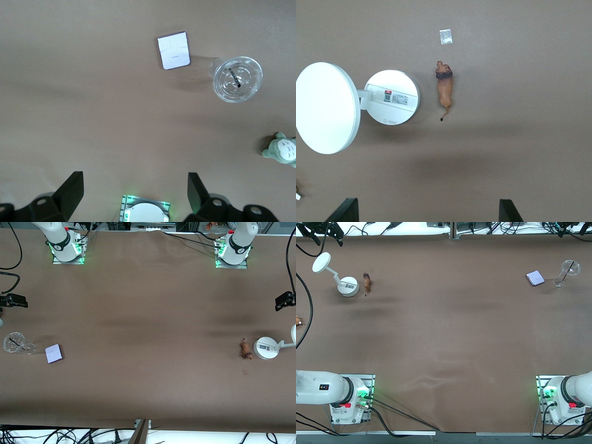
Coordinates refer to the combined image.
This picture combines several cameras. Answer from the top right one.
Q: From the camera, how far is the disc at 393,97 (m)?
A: 0.511 m
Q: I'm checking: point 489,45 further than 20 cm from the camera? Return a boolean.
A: true
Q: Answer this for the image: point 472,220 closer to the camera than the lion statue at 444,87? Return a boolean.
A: false
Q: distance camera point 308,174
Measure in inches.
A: 22.4 in
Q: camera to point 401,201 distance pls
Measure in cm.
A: 57.0 cm
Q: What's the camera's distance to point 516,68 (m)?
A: 0.520 m
